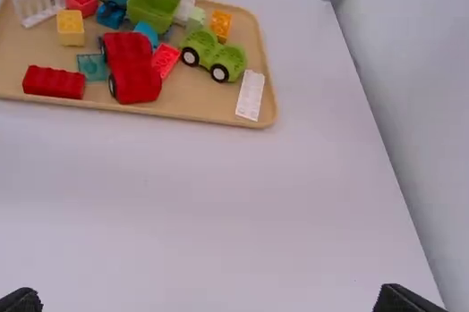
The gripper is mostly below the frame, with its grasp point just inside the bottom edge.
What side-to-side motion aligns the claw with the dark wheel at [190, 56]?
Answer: Left by 0.028 metres.
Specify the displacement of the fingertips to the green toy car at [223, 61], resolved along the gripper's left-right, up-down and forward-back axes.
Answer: Right by 0.019 metres, then up by 0.006 metres, then forward by 0.437 metres.
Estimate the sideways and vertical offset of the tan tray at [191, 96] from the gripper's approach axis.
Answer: Left by 0.024 metres, then down by 0.036 metres.
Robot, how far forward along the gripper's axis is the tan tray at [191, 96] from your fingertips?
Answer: 0.401 metres.
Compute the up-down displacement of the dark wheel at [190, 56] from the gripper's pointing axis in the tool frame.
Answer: Up by 0.011 metres.
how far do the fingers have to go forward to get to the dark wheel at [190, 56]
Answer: 0.447 metres.
